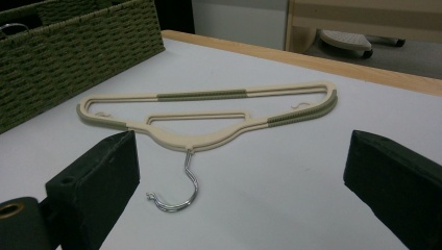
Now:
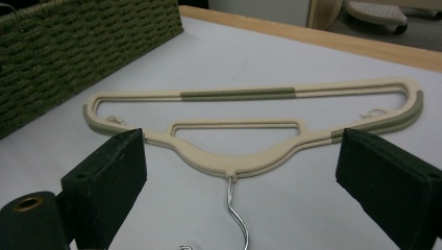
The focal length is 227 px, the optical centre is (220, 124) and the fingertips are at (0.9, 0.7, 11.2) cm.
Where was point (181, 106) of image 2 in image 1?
[157, 104]
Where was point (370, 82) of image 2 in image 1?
[302, 84]
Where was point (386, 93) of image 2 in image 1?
[314, 92]
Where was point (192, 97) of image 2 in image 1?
[166, 98]
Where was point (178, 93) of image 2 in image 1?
[155, 95]
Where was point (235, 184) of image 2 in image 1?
[192, 155]
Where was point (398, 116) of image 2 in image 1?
[316, 106]
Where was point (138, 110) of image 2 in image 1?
[122, 108]
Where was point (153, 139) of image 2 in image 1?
[133, 127]
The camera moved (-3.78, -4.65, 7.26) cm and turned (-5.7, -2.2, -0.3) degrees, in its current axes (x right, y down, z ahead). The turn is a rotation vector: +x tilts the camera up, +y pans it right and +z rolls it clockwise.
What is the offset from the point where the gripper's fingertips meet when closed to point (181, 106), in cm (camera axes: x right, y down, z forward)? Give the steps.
Same point in image 1: (157, 104)
Lens distortion: small
With the camera's turn undone = (157, 104) rotated by (5.7, 2.2, 0.3) degrees = (166, 81)
Disparity in y = 81 − 106 = -25 px
Pixels from centre = 81 − 124 = -43 px
Depth = (focal length × move down − pixels from centre × move ahead) ÷ disparity = (227 × (-4.65) − (-43) × 7.26) ÷ (-25) = (-1055.55 − (-312.18)) ÷ (-25) = -743.37 ÷ (-25) = 29.7 cm
Right of the camera = (x − centre x) × depth ÷ focal length = (181 − 220) × 29.7 ÷ 227 = -5.1 cm
Down from the camera = (y − centre y) × depth ÷ focal length = (106 − 124) × 29.7 ÷ 227 = -2.4 cm
Offset = (right, down, depth) − fingertips = (-5.1, -2.4, 29.7) − (0.9, 0.7, 11.2) = (-6.0, -3.1, 18.5) cm
Between the fingers? no
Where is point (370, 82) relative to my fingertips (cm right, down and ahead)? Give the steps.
Same point in image 1: (302, 84)
Lens distortion: small
With the camera's turn undone = (302, 84) rotated by (5.7, 2.2, 0.3) degrees = (314, 60)
Disparity in x = 314 − 370 = -56 px
Pixels from centre = 314 − 220 = 94 px
Depth = (focal length × move right − pixels from centre × move ahead) ÷ disparity = (227 × (-3.78) − 94 × 7.26) ÷ (-56) = (-858.06 − 682.44) ÷ (-56) = -1540.5 ÷ (-56) = 27.5 cm
Right of the camera = (x − centre x) × depth ÷ focal length = (370 − 220) × 27.5 ÷ 227 = 18.2 cm
Down from the camera = (y − centre y) × depth ÷ focal length = (82 − 124) × 27.5 ÷ 227 = -5.1 cm
Offset = (right, down, depth) − fingertips = (18.2, -5.1, 27.5) − (0.9, 0.7, 11.2) = (17.3, -5.8, 16.3) cm
Between the fingers? no
